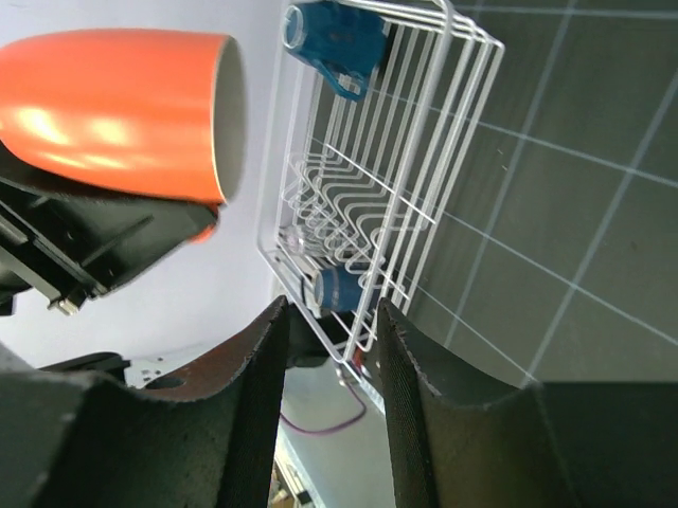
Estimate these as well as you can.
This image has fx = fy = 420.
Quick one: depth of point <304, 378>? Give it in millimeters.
865
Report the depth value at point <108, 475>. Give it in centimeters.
3.9
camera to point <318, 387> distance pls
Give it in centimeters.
81.8
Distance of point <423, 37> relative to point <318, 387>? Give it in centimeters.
63.3
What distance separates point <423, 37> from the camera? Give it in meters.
0.496
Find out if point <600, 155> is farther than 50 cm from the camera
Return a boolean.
False
